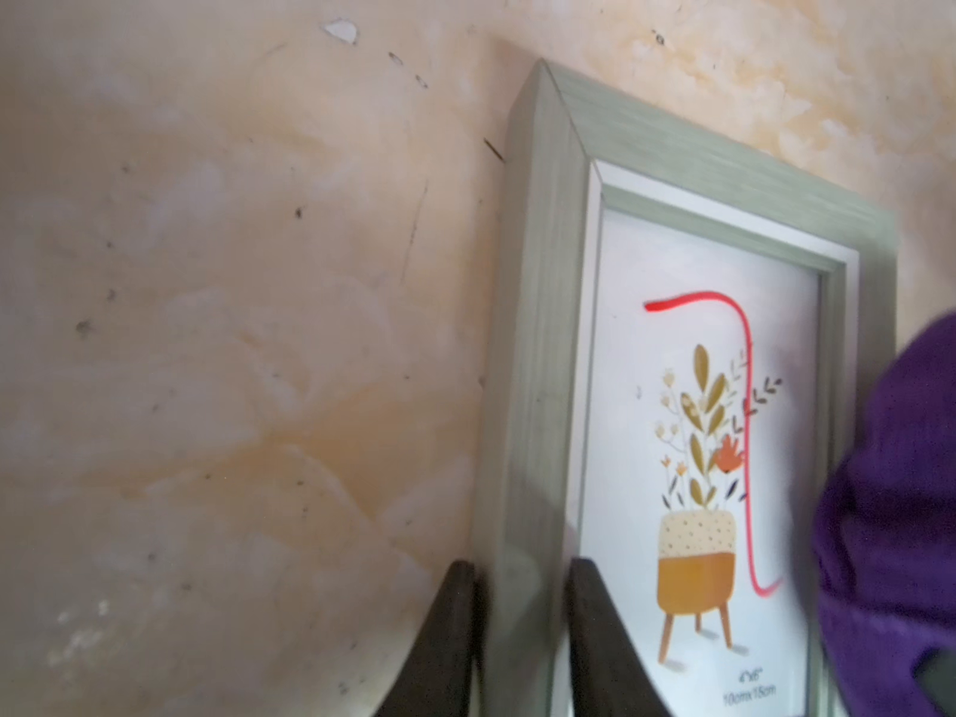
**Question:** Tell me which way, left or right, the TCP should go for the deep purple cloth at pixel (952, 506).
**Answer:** right

